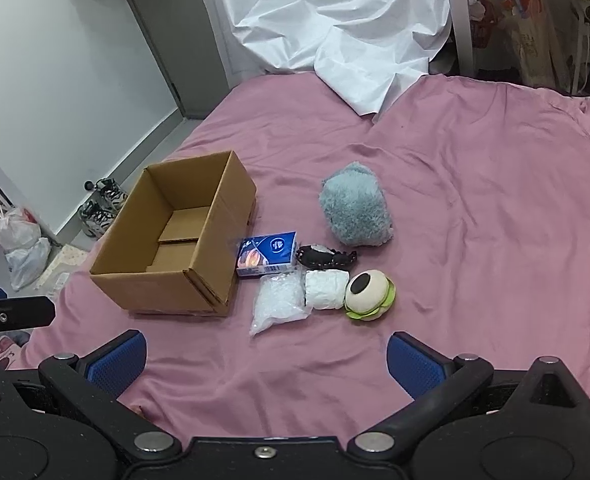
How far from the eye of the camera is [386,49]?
762 millimetres

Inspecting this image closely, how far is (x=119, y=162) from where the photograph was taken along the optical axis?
1.58 metres

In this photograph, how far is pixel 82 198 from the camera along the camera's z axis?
4.795 ft

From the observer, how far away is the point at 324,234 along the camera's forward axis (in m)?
0.47

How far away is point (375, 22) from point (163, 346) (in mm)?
785

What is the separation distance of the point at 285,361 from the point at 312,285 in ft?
0.27

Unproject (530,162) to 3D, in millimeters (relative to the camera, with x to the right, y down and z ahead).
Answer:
(344, -111, 460)

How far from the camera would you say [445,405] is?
0.07m

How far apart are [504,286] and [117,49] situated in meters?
1.74

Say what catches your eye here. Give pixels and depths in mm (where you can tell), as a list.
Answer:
- white roll [325, 289]: 382 mm
- one-eyed green plush [369, 294]: 353 mm
- blue tissue pack [268, 253]: 450 mm
- clear plastic bag [280, 301]
- fluffy blue-grey plush [356, 205]: 391 mm

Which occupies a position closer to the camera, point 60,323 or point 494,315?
point 494,315

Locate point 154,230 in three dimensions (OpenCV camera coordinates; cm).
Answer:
(-21.2, -1.5, 54.0)

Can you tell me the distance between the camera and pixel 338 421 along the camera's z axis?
313 mm

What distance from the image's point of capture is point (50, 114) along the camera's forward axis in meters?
1.22

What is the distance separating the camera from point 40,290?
3.930 feet

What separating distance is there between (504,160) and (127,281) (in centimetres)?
52.4

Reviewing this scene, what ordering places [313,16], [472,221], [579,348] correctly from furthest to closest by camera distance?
[313,16] > [472,221] > [579,348]

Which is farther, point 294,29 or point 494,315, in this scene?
point 294,29
